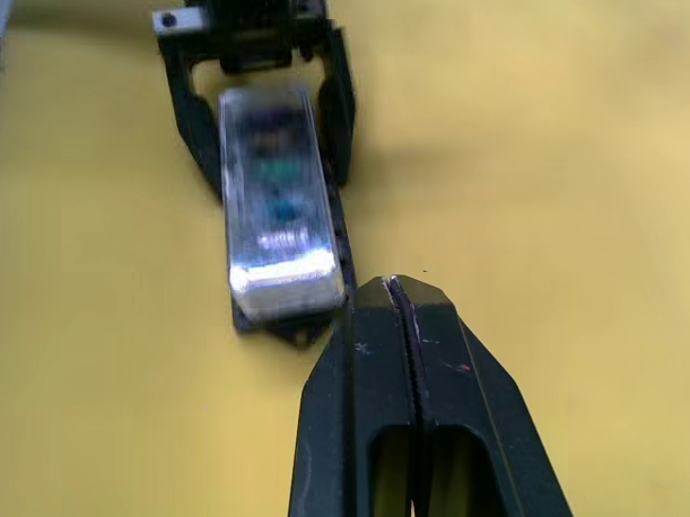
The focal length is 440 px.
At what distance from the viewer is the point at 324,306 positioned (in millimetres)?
165

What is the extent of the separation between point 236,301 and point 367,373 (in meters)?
0.103

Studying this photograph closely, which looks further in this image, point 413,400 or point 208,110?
point 208,110

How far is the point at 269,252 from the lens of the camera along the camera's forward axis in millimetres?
158

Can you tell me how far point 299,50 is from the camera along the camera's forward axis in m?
0.211

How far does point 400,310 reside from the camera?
0.250ft

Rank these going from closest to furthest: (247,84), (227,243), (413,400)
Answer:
1. (413,400)
2. (227,243)
3. (247,84)

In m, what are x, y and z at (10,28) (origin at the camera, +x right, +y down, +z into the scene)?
(-0.191, -0.131, 0.248)

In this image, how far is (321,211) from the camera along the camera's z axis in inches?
6.58

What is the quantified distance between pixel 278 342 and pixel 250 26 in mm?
135

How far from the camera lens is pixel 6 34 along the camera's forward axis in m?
0.245

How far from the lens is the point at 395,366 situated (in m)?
0.065

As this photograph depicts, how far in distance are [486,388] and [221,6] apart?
0.603ft

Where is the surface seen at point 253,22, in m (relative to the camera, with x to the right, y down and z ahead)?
(-0.039, -0.102, 0.186)

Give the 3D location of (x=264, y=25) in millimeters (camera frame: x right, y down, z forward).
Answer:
(-35, -101, 188)

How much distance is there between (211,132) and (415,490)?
0.173 meters

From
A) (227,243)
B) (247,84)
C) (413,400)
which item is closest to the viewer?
(413,400)

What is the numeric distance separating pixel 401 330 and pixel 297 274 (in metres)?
0.088

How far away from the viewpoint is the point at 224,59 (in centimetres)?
20.8

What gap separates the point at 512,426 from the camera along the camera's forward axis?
62mm

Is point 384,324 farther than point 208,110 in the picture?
No

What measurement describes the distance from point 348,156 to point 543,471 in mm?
170

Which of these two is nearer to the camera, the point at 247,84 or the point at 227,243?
the point at 227,243
